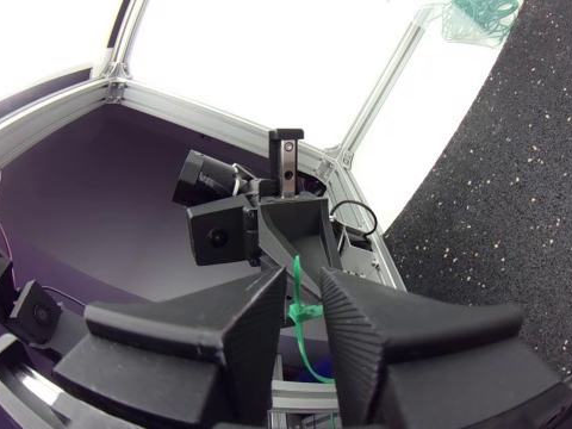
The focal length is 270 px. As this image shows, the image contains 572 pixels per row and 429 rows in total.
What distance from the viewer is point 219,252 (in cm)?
21.2

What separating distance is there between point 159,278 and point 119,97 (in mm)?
1048

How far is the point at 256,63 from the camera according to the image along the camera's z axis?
658 millimetres

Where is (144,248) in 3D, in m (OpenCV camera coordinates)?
(-0.860, 0.213, 1.484)

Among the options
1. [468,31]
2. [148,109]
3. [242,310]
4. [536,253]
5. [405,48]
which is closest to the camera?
[242,310]

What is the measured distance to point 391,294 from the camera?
0.067 metres

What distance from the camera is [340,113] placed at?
75.1cm

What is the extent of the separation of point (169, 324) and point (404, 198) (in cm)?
52.0

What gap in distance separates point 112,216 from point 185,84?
49.64 inches

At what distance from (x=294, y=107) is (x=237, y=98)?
6.60 inches

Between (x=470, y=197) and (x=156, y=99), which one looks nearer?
(x=470, y=197)

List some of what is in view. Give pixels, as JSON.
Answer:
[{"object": "cable tie", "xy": [296, 308]}]

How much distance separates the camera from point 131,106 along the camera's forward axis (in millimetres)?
658

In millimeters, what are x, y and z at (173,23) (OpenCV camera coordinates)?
(-326, -520, 565)

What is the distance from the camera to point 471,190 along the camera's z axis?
327 mm

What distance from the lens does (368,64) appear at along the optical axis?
66.3cm

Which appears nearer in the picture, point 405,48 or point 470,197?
point 470,197

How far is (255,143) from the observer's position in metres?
0.752
